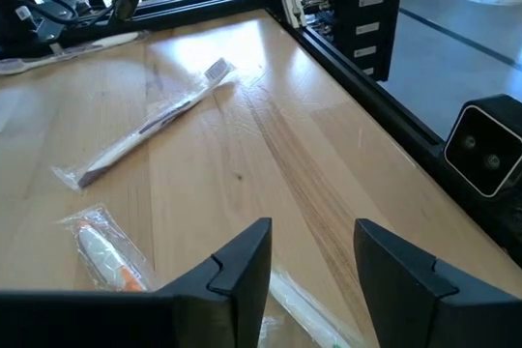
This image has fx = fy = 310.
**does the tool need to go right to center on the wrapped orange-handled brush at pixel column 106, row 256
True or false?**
false

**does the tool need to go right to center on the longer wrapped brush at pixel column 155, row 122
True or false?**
false

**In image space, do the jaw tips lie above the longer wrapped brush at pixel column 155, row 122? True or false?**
false

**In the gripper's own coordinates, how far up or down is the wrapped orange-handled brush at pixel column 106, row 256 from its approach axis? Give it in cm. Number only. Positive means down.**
5.1

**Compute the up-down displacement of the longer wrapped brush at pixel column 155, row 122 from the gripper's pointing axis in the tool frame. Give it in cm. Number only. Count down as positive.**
-0.6

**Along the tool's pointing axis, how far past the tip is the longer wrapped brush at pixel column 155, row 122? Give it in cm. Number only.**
18.1

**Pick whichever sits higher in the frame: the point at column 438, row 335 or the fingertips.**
the fingertips

